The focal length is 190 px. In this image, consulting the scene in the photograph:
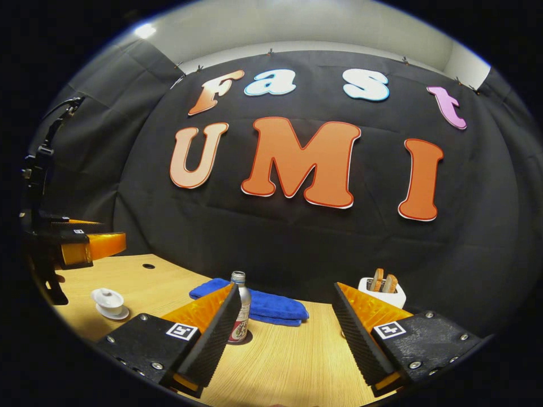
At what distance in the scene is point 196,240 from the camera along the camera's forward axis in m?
0.642

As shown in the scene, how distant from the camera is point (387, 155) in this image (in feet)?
1.542

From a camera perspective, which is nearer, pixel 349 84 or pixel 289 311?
pixel 289 311

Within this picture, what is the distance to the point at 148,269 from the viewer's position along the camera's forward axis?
0.542m

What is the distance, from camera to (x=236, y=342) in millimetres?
278

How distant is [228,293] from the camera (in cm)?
12.5

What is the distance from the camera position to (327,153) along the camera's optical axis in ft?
1.736

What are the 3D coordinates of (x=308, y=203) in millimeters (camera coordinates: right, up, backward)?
(111, -1, -536)

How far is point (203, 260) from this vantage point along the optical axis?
0.633 metres

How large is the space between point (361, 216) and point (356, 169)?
162mm

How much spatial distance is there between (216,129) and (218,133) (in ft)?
0.100

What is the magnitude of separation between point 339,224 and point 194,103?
0.954 metres

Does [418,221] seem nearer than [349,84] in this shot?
Yes

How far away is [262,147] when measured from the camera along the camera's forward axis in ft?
1.960

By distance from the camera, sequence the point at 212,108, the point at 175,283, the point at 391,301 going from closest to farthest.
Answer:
the point at 391,301
the point at 175,283
the point at 212,108

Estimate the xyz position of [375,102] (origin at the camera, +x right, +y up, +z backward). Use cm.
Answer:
(38.9, 44.9, -50.8)

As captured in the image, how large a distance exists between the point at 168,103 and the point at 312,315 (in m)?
1.408
